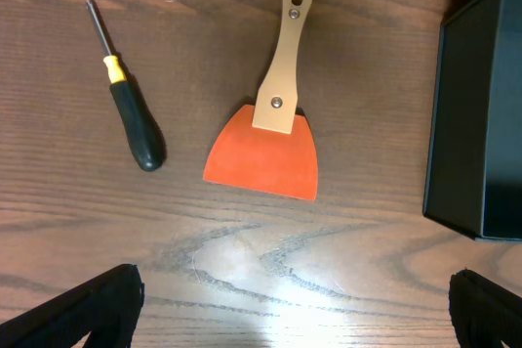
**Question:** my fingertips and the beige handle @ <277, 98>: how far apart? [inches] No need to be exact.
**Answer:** Measured at the fingertips, my distance to the beige handle @ <277, 98> is 8 in.

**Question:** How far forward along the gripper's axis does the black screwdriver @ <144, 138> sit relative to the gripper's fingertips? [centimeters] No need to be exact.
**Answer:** In the pointing direction, the distance still to close between the jaws and the black screwdriver @ <144, 138> is 17 cm.

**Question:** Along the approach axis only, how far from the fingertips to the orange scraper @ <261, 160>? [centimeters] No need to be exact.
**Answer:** To be level with the orange scraper @ <261, 160>, the gripper must still advance 18 cm.

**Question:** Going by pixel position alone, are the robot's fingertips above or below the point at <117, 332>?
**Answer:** In the frame, the robot's fingertips are above the point at <117, 332>.

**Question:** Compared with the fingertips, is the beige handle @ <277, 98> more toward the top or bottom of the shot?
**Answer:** The beige handle @ <277, 98> is nearer the top of the shot than the fingertips.

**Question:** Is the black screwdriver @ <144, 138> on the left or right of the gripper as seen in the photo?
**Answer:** With the gripper as reference, the black screwdriver @ <144, 138> sits to the left.

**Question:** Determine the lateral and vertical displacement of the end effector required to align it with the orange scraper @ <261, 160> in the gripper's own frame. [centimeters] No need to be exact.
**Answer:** The in-plane displacement from the gripper axis to the orange scraper @ <261, 160> amounts to 3 cm to the left and 4 cm down.

